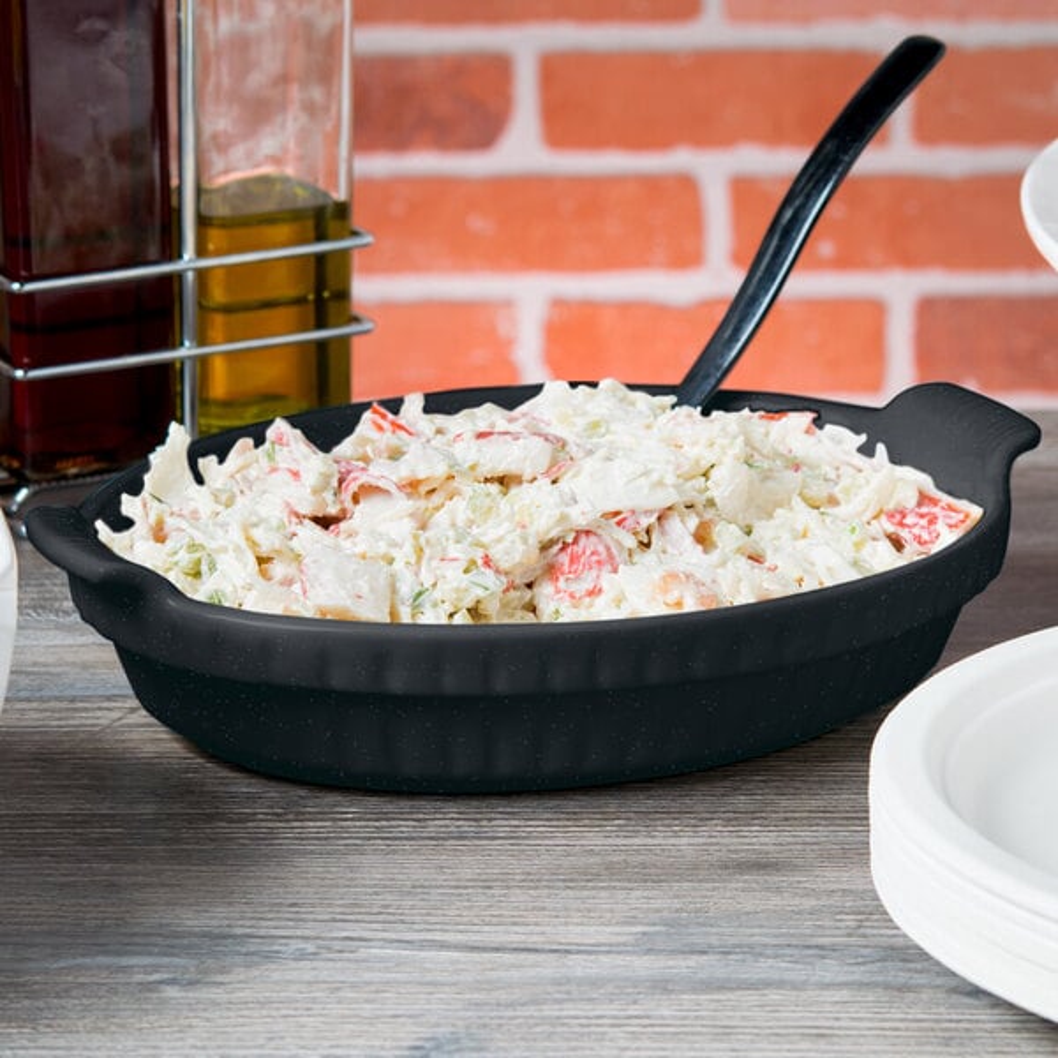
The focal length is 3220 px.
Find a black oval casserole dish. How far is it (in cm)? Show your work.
Pixel: (549, 667)
Edges: (133, 688), (993, 575)
Apparent size = sqrt((993 - 133)^2 + (688 - 575)^2) = 867 px
True size ≈ 26.1 cm
Depth = focal length * true size / apparent size = 3220 * 26.1 / 867 = 96.9 cm
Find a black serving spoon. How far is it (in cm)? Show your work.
Pixel: (806, 210)
Edges: (686, 401), (916, 37)
Apparent size = sqrt((916 - 686)^2 + (401 - 37)^2) = 431 px
True size ≈ 16.6 cm
Depth = focal length * true size / apparent size = 3220 * 16.6 / 431 = 124.0 cm
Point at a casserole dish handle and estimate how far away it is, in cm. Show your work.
Pixel: (958, 429)
Edges: (880, 411), (1035, 445)
Apparent size = sqrt((1035 - 880)^2 + (445 - 411)^2) = 159 px
True size ≈ 5.5 cm
Depth = focal length * true size / apparent size = 3220 * 5.5 / 159 = 111.4 cm
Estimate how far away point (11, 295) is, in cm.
126.4
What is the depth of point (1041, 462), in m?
1.368
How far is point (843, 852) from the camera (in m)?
0.964
